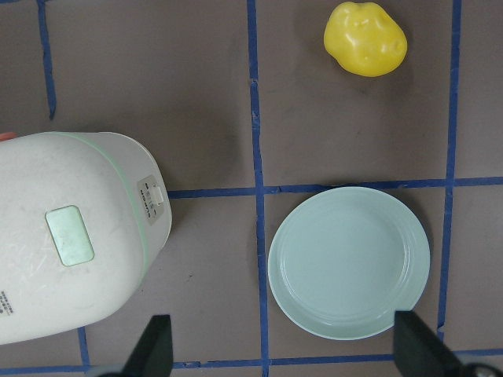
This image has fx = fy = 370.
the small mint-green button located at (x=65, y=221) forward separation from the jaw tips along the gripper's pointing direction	11.7cm.
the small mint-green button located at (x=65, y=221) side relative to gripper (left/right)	Left.
